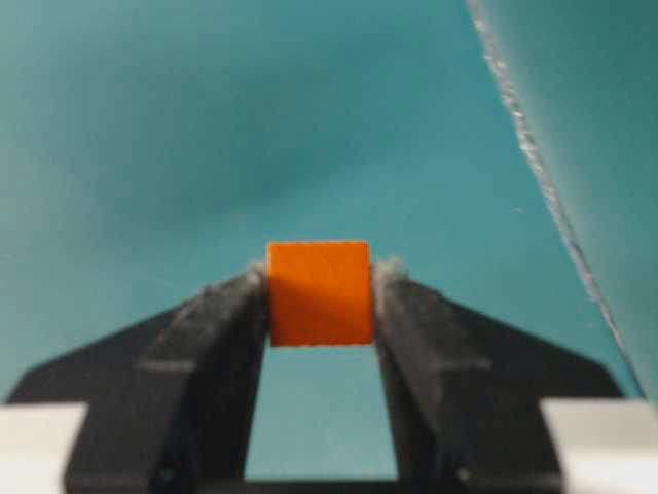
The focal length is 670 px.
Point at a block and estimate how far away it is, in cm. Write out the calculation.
Position in the image: (319, 280)
Edges: (319, 241), (321, 343)
Apparent size = sqrt((321 - 319)^2 + (343 - 241)^2) = 102 px
Real size: about 2.3 cm
Depth = focal length * real size / apparent size = 670 * 2.3 / 102 = 15.1 cm
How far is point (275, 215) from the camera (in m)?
0.287
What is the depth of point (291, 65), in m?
0.295
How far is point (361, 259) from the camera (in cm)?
15.3
